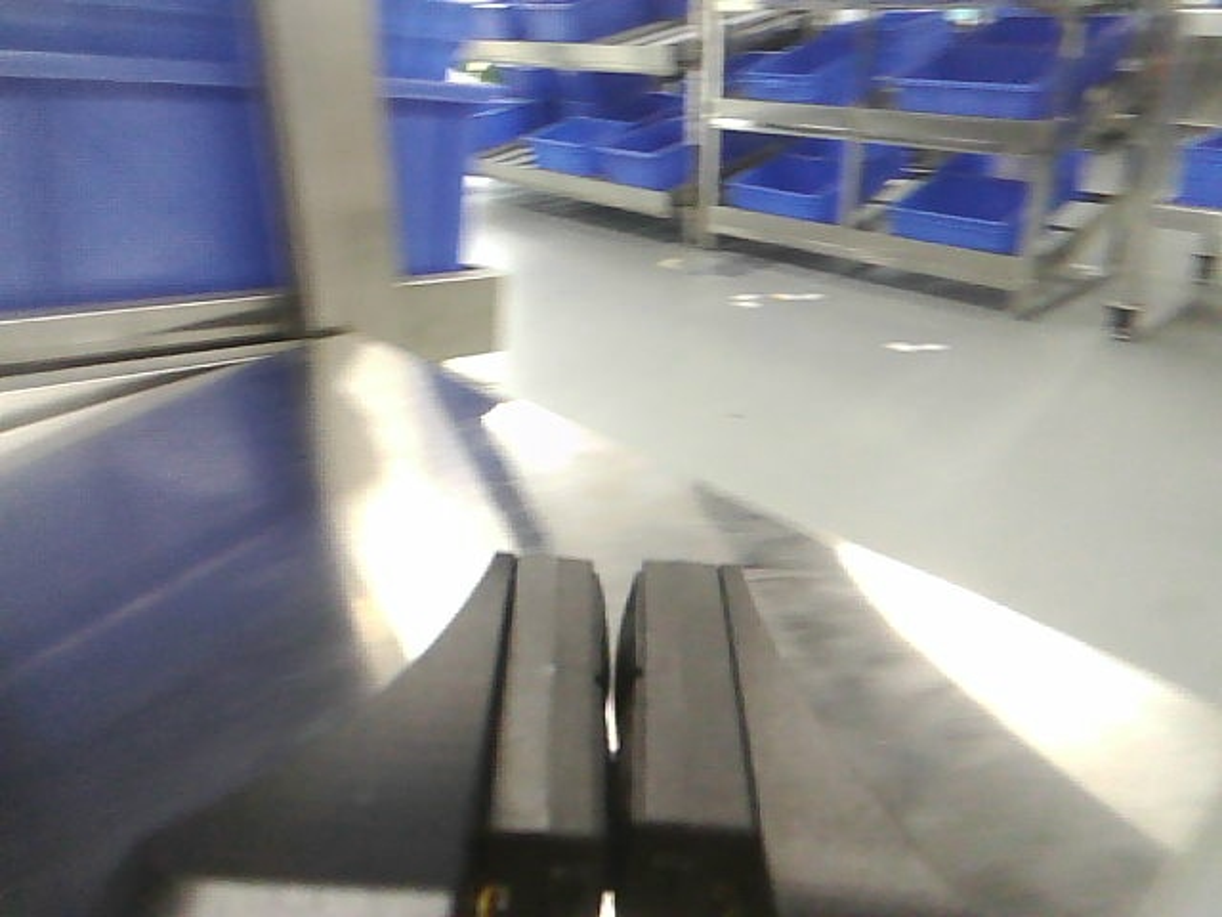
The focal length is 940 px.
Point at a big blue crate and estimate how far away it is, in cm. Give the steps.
Location: (138, 170)
Opposite edges: (143, 60), (143, 298)
Span in the image = 298 - 60 = 238 px
Real span: about 15.1 cm
Distance from the camera = focal length * real span / span in the image = 940 * 15.1 / 238 = 59.6 cm
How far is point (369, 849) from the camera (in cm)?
6.4
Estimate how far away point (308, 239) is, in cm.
62.7
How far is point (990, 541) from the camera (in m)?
1.615
